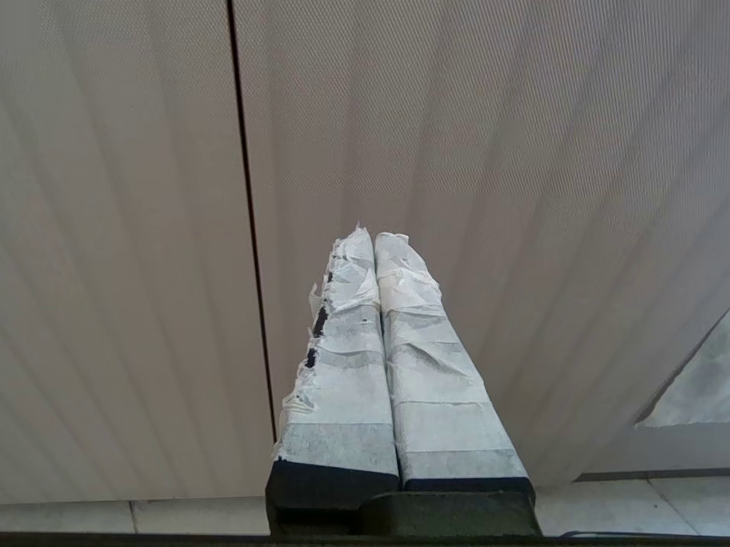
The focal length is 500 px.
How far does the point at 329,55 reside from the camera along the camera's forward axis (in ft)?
0.863

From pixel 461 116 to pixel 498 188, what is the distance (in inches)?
2.43

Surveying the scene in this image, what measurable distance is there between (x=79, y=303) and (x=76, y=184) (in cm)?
11.6

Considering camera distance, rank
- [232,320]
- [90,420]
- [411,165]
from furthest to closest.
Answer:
1. [90,420]
2. [232,320]
3. [411,165]

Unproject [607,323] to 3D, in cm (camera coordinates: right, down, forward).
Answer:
(21.2, 4.4, 44.8)

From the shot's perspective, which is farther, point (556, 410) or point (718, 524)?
point (718, 524)

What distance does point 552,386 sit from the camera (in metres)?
0.514

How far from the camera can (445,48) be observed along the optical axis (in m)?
0.267

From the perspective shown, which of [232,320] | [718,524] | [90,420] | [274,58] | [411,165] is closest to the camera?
[274,58]

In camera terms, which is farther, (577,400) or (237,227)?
(577,400)

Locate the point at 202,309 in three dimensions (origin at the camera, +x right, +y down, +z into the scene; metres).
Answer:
(-0.130, 0.029, 0.388)

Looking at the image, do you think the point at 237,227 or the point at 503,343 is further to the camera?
the point at 503,343

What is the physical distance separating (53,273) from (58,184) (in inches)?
3.31

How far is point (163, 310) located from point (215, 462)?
28.0 cm

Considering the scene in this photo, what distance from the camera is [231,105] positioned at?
0.903 feet

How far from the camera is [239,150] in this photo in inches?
11.64

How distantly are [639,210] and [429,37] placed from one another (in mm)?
202

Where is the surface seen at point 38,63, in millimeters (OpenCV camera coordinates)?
(-171, -111, 249)

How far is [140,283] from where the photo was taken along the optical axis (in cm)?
36.3

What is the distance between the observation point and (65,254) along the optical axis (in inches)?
13.26

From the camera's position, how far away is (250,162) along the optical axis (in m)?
0.302

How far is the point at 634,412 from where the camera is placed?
569 millimetres

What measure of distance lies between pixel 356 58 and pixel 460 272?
183 millimetres
